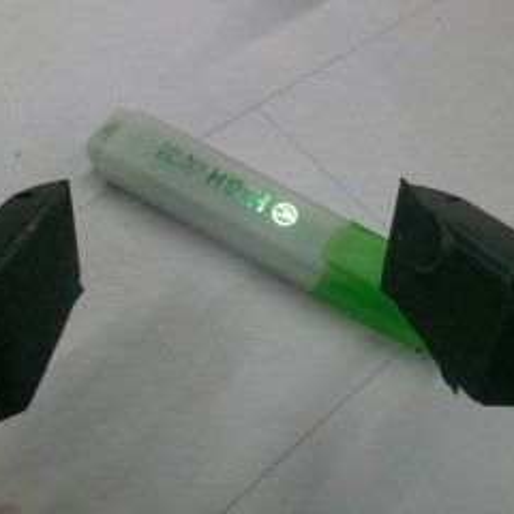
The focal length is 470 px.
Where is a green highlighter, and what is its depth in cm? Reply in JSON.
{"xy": [243, 208], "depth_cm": 13.8}
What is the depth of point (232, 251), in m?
0.147
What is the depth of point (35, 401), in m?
0.126
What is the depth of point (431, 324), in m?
0.093
